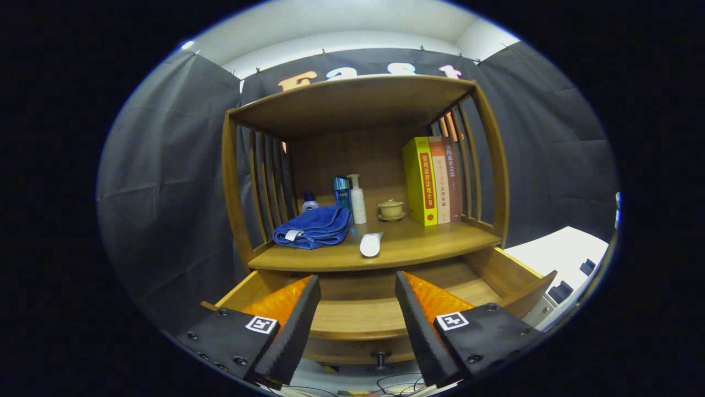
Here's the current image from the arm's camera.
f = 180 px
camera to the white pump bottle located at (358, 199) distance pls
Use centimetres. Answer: Approximately 59.3cm.
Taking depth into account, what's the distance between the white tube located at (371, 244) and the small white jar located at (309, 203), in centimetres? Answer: Approximately 35.9cm.
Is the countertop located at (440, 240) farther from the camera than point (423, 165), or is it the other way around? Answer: Point (423, 165).
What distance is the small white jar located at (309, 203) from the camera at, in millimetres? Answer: Approximately 626mm.
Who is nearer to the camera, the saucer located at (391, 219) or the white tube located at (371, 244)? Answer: The white tube.
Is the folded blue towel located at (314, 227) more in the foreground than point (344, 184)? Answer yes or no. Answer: Yes.
